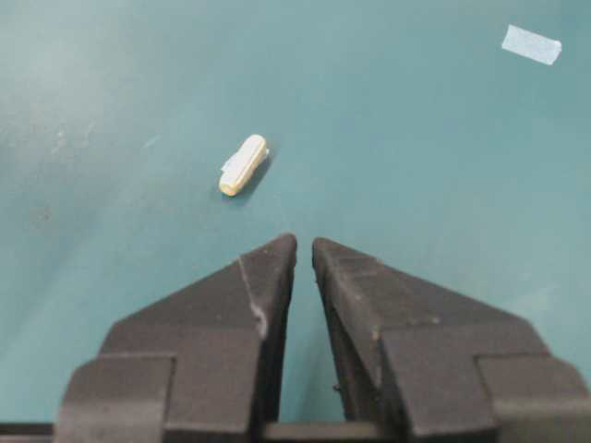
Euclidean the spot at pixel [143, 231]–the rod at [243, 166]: 4.1 cm
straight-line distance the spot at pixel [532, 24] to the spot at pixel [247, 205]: 17.4 cm
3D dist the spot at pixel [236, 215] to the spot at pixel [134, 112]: 5.5 cm
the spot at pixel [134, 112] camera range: 21.6 cm
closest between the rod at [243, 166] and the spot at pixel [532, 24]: The rod at [243, 166]
